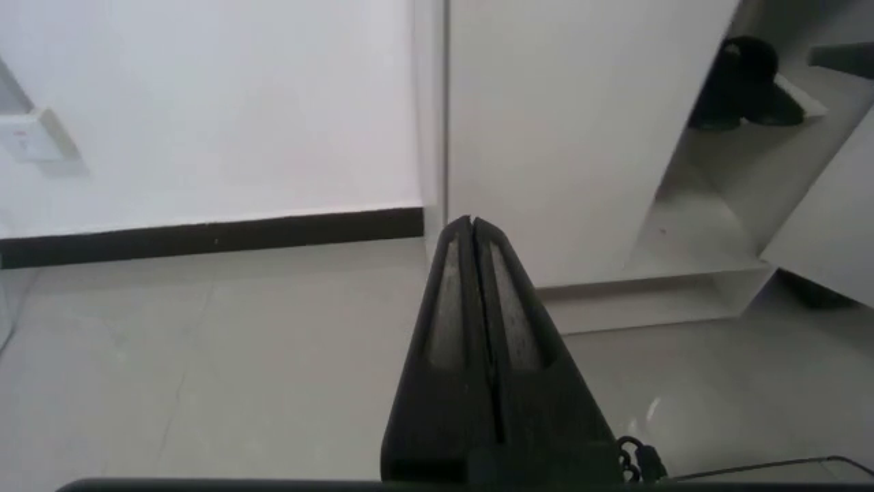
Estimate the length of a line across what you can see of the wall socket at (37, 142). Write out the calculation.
Actual size ≈ 8.2 cm
Opposite edges: (36, 109), (39, 161)
Apparent size = √((39 - 36)² + (161 - 109)²) = 52 px
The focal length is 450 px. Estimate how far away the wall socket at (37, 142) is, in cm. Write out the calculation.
Depth = focal length · actual size / apparent size = 450 · 8.2 / 52 = 71.0 cm
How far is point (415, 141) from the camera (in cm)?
77.6
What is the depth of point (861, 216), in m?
0.576
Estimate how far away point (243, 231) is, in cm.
85.1
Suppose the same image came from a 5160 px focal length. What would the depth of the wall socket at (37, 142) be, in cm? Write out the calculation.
Depth = focal length · actual size / apparent size = 5160 · 8.2 / 52 = 813.7 cm
